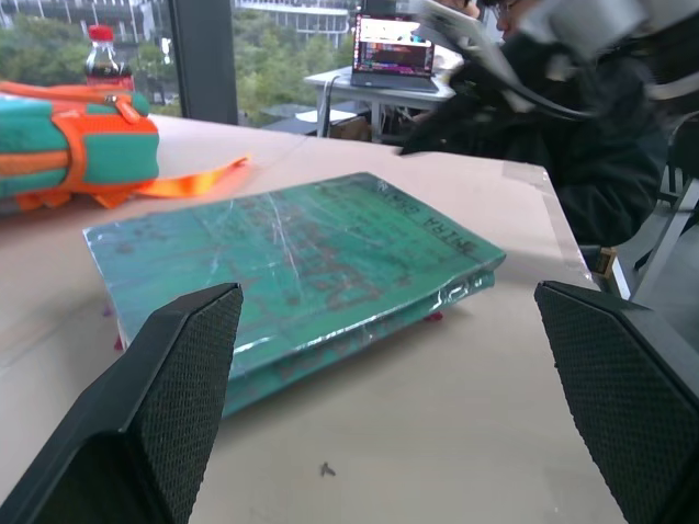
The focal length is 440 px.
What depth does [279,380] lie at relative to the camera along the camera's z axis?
208mm

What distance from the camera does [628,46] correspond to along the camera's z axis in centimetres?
29.1

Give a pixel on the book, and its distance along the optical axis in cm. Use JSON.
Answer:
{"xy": [296, 257], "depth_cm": 27.9}

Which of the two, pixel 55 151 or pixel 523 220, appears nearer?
pixel 55 151

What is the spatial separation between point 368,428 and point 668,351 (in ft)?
0.59

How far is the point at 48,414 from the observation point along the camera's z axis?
0.22 meters

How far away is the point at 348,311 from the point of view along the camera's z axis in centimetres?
23.4

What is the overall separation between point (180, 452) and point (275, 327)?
15.3 centimetres

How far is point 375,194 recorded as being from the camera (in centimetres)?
36.9

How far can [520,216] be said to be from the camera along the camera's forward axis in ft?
1.58

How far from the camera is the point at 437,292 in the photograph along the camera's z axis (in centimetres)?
26.1

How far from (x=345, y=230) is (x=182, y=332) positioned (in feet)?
0.81

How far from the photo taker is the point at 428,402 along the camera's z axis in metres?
0.24

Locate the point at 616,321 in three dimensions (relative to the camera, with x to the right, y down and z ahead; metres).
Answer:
(0.046, 0.010, 0.073)

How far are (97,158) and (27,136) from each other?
53 millimetres

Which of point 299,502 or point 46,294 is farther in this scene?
point 46,294

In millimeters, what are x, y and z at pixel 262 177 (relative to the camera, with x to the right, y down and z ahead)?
(-107, -105, 530)

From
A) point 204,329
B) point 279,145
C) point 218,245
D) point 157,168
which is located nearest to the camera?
point 204,329
